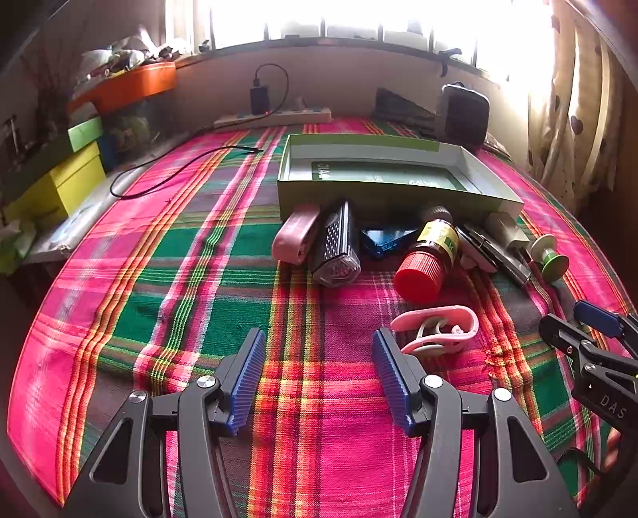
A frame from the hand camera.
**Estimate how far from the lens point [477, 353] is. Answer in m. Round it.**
0.12 m

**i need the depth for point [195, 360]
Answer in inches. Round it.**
5 in

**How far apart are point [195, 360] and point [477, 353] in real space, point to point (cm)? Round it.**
16 cm

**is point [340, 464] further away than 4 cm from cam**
yes

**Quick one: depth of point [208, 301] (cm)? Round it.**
14 cm

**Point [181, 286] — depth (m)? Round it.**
0.15 m

